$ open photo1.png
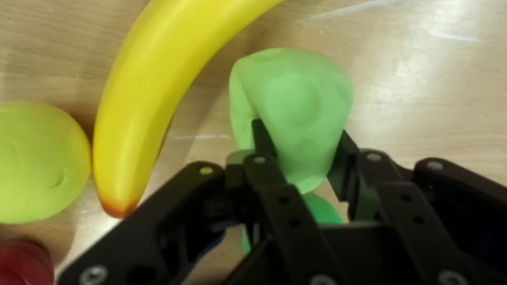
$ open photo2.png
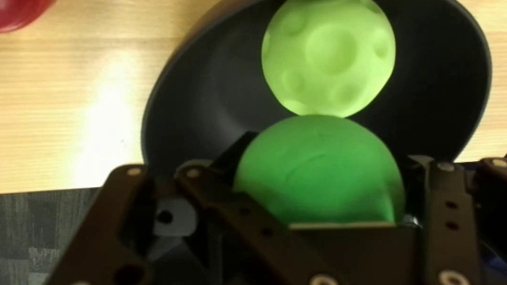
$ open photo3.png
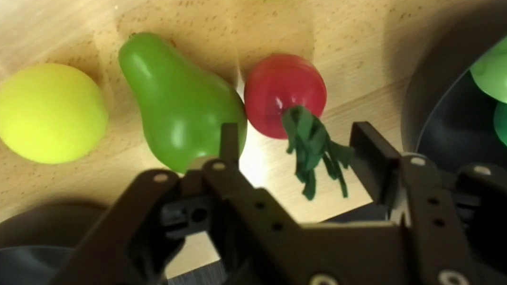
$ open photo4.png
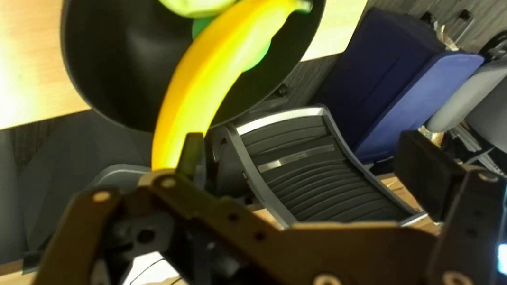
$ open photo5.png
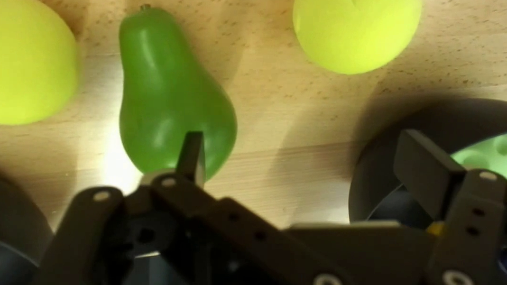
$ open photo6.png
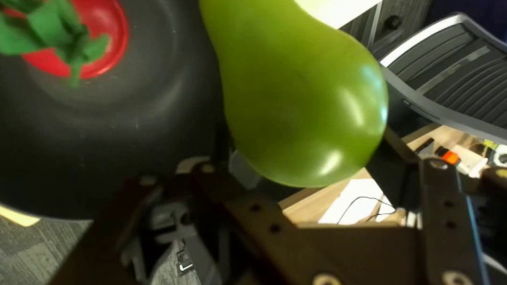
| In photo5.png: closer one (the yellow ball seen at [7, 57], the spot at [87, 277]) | the spot at [87, 277] |
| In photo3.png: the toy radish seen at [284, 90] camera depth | 19 cm |
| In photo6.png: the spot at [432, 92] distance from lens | 105 cm |
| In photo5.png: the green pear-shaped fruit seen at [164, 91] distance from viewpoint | 16 cm |
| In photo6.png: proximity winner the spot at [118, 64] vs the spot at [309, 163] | the spot at [309, 163] |
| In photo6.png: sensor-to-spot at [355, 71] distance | 12 cm |
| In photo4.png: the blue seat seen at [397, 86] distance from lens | 150 cm |
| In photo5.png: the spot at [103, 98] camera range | 21 cm |
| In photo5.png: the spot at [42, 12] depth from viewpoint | 15 cm |
